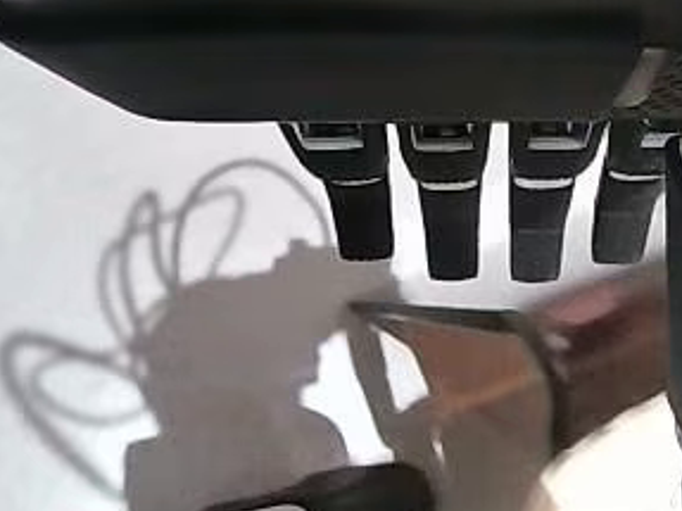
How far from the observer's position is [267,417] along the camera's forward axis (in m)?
0.590

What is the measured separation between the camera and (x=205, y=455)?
0.588 metres

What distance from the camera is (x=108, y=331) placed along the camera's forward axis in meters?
0.588

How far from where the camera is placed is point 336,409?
1.947ft

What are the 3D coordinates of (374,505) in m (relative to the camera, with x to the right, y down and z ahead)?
(0.025, 0.192, 0.589)

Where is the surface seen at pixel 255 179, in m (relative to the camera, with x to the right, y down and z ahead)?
(-0.058, -0.053, 0.591)

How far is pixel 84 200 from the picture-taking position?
0.591 m

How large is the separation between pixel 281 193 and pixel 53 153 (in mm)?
152

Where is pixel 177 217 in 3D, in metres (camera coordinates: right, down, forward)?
(-0.112, -0.025, 0.591)

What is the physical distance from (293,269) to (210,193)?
0.256 ft

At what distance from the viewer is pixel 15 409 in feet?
1.915

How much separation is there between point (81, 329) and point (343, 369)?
0.181m

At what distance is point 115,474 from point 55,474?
0.125ft

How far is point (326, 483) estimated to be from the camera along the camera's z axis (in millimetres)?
593

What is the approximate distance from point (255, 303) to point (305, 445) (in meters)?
0.113

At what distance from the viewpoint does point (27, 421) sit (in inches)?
23.00

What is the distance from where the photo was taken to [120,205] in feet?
1.940
